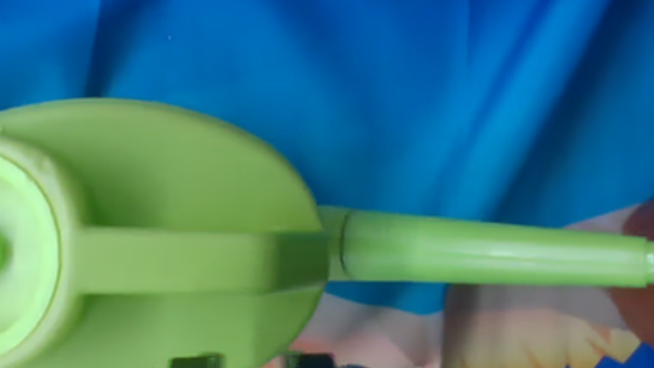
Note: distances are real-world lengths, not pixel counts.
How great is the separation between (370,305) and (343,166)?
0.076 metres

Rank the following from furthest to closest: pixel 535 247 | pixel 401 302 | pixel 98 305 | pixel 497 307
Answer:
1. pixel 497 307
2. pixel 401 302
3. pixel 535 247
4. pixel 98 305

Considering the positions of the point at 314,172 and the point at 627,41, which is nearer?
the point at 314,172

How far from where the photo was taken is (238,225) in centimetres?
28.3

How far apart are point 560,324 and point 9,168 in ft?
1.102

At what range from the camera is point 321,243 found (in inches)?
11.20

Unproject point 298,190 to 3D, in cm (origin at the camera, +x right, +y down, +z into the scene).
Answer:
(-1.1, 0.3, 29.2)

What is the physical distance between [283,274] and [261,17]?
20.4 centimetres

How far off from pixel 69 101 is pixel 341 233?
14.5cm

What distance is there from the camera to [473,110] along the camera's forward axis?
0.439 m

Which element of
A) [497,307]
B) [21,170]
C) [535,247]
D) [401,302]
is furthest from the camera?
[497,307]

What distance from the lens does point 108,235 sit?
0.242 meters

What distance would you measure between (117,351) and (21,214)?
0.202 feet

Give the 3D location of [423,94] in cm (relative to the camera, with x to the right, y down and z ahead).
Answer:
(5.4, -5.0, 44.0)

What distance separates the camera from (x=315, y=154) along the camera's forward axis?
0.427 meters

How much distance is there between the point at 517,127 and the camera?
1.382 ft

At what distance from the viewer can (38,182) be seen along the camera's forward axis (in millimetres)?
241

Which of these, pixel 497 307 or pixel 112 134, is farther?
pixel 497 307

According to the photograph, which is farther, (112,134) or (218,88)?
(218,88)

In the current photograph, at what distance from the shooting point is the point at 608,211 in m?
0.468

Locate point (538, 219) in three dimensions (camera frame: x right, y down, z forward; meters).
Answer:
(0.121, 0.020, 0.458)

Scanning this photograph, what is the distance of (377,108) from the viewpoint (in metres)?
0.435

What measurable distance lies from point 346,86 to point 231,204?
16.8 centimetres
